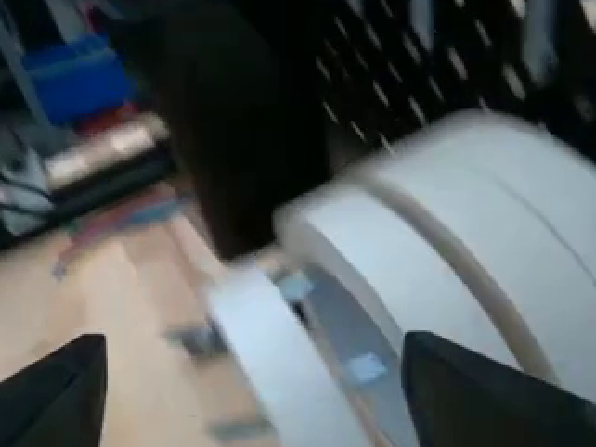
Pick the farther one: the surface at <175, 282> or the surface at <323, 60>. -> surface at <175, 282>
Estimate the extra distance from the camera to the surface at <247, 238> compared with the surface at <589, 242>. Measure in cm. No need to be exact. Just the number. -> 14
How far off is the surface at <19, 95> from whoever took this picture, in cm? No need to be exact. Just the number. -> 274
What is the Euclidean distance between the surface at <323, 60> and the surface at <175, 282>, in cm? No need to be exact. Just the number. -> 27
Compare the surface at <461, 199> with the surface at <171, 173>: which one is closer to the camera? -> surface at <461, 199>
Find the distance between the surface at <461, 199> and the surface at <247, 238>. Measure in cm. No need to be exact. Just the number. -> 15
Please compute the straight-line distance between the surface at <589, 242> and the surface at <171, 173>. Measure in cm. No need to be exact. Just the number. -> 53
